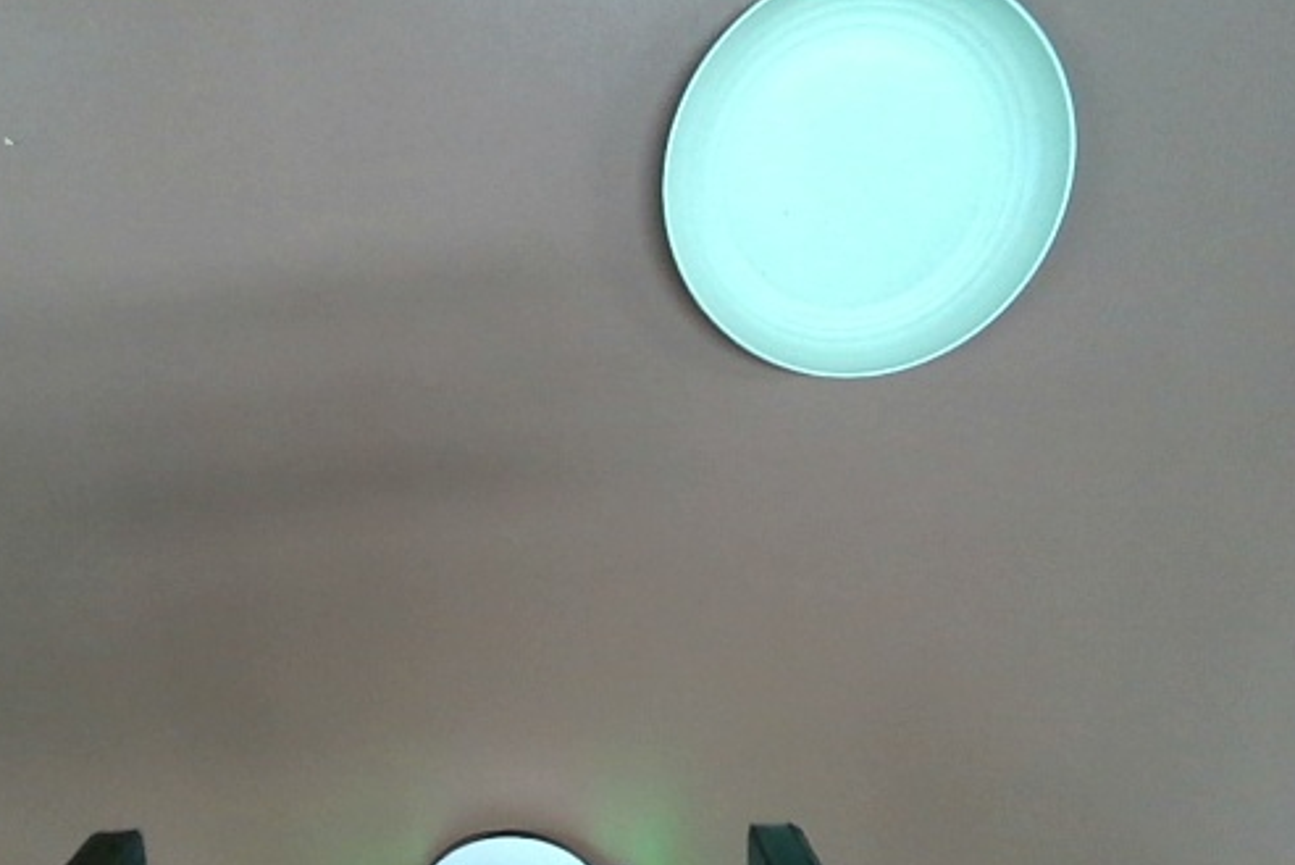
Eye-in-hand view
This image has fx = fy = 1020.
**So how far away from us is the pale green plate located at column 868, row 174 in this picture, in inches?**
22.8 inches.

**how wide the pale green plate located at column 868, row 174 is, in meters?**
0.228 meters.

